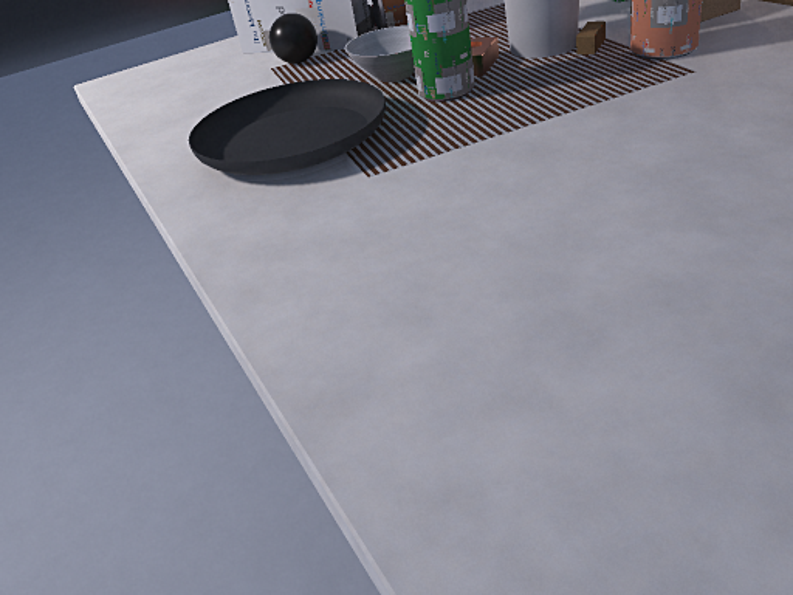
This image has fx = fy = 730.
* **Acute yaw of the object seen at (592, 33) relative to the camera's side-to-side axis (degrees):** 64
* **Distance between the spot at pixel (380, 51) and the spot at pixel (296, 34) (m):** 0.127
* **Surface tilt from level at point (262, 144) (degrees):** 0
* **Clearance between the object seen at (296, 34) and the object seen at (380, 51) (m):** 0.095
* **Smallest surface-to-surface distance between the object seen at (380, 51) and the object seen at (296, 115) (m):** 0.035
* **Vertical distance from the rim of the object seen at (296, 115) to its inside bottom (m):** 0.025
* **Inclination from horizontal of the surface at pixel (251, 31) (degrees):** 90
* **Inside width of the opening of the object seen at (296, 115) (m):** 0.213
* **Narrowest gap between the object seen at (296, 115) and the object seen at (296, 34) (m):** 0.139
